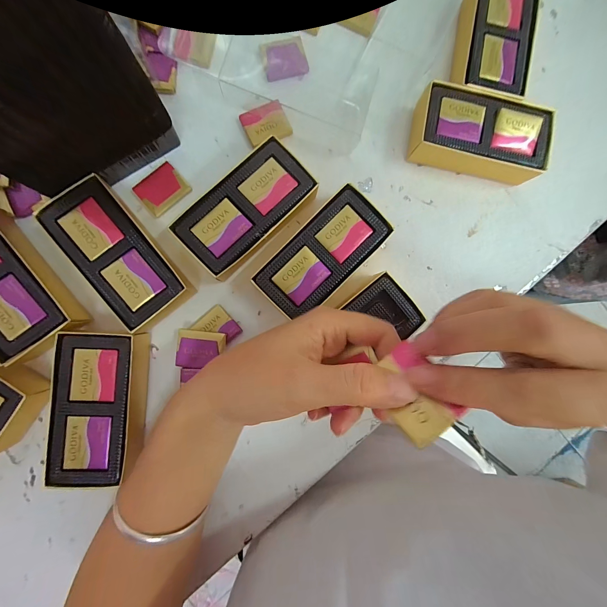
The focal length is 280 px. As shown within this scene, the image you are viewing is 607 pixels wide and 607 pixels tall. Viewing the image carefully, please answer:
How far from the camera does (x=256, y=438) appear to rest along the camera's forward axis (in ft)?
0.821

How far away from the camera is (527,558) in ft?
0.495

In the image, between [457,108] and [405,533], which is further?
[457,108]

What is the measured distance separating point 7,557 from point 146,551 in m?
0.180

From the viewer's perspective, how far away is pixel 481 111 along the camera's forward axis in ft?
0.778

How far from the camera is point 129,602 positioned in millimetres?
164

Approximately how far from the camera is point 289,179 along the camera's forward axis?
0.226 m

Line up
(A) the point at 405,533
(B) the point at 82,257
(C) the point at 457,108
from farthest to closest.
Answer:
(C) the point at 457,108 → (B) the point at 82,257 → (A) the point at 405,533

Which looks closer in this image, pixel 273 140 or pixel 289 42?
pixel 273 140

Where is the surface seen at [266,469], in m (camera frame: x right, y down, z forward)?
(-0.034, 0.150, 0.250)

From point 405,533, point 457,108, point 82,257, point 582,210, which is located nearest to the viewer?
point 405,533

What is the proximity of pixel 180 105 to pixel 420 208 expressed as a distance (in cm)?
23.9

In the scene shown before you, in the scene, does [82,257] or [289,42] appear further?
[289,42]

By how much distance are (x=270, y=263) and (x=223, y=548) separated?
0.248m

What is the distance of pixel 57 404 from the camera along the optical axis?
0.208m

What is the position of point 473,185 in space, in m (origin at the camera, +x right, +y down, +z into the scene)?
(0.166, -0.115, 0.270)

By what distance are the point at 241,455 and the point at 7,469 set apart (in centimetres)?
19.0

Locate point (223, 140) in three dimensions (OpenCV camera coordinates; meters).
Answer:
(-0.073, -0.148, 0.253)

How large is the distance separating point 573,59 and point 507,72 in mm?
115

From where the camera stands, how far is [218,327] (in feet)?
0.791

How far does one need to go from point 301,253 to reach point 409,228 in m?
0.114

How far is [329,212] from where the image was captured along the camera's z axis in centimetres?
22.7

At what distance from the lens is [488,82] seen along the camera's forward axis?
24.2 cm
